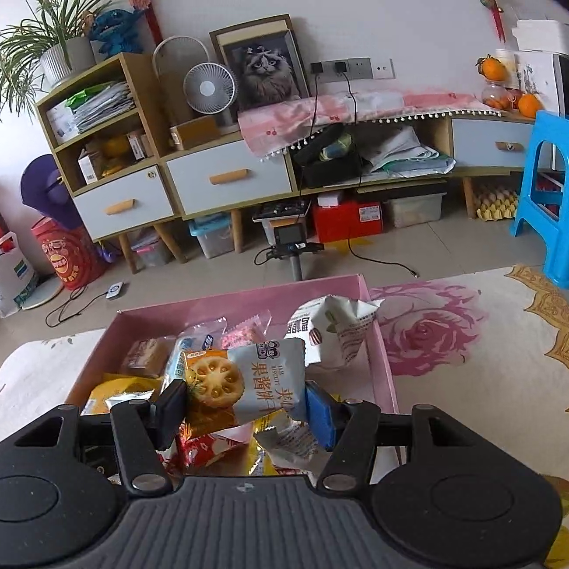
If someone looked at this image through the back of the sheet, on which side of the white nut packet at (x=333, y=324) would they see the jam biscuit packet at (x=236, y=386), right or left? right
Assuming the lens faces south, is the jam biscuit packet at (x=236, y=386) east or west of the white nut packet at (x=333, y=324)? east
